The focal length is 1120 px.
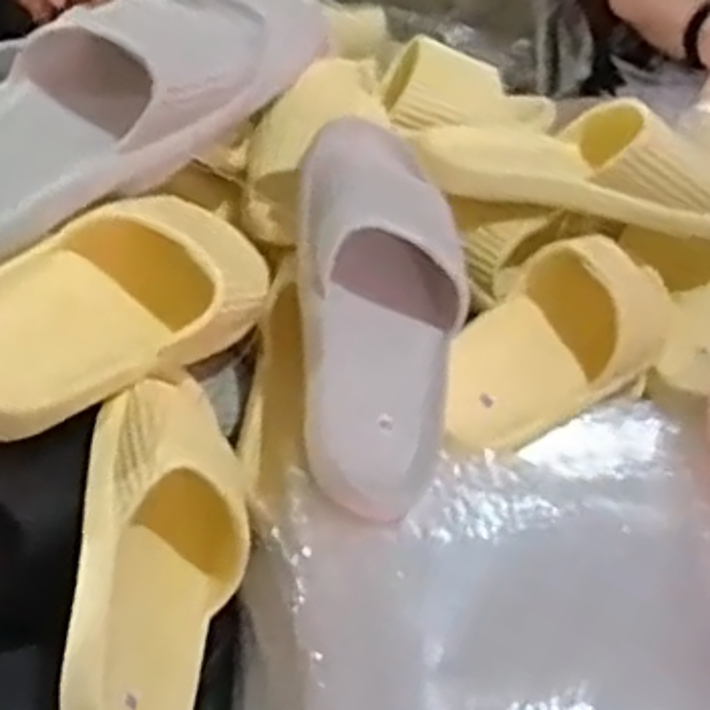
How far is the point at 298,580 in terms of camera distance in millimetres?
593

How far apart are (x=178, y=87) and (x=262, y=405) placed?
189 millimetres

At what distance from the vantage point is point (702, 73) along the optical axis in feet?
3.630

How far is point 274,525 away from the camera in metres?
0.613

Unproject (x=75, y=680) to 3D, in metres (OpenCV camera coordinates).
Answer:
(-0.133, 0.155, 0.510)

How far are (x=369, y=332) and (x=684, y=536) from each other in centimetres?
21.5

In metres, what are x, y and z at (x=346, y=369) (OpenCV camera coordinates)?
(-0.005, 0.009, 0.640)

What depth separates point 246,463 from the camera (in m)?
0.675

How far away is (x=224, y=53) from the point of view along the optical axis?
65.9cm

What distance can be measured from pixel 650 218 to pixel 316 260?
0.849 feet

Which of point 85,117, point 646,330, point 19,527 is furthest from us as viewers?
point 646,330

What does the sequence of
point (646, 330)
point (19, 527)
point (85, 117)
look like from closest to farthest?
point (19, 527)
point (85, 117)
point (646, 330)

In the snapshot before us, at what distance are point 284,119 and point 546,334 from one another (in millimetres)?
249

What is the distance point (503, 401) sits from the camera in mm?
729

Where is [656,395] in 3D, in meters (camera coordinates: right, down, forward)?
(0.202, 0.030, 0.782)

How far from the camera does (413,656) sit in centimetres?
59.0

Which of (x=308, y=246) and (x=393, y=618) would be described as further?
(x=308, y=246)

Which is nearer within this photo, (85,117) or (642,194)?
(85,117)

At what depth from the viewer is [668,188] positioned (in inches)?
31.28

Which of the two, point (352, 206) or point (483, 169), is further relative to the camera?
point (483, 169)

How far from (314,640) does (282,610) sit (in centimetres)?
2.7

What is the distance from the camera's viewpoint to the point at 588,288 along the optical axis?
752 millimetres

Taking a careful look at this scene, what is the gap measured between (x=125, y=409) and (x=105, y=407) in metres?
0.013
